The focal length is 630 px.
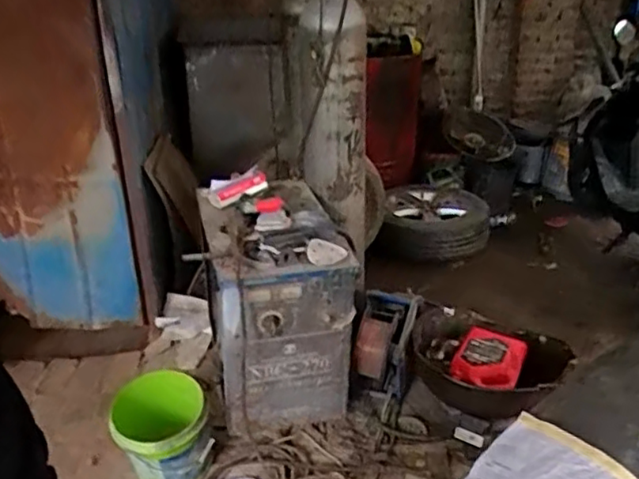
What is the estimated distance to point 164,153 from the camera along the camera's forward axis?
2635 millimetres

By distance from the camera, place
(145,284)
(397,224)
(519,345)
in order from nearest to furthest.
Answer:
1. (519,345)
2. (145,284)
3. (397,224)

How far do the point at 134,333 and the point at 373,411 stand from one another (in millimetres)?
957

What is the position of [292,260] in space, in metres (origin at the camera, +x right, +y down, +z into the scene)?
(-0.073, 0.056, 1.686)

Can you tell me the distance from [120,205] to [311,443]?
3.490 feet

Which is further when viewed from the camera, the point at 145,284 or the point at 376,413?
the point at 145,284

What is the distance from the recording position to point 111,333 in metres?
2.359

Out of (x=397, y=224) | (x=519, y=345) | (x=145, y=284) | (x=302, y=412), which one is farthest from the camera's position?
(x=397, y=224)

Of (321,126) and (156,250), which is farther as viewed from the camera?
(156,250)

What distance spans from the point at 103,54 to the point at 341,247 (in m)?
1.055

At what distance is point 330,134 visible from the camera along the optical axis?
6.976 feet

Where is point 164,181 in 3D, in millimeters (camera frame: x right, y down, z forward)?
(-618, -231, 2496)

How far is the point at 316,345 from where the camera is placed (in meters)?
1.775

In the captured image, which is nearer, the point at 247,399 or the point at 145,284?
the point at 247,399

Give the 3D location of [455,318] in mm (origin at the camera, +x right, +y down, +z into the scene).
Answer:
(470, 273, 2176)

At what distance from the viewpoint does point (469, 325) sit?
85.85 inches

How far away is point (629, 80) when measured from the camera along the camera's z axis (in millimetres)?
2566

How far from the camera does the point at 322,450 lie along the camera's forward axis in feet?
6.182

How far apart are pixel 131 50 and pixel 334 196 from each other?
1.066 meters

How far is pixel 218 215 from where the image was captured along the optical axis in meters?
1.894

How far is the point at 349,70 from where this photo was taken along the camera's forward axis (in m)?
1.997

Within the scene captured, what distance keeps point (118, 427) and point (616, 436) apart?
136.0 cm

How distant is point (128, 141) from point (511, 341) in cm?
151.6
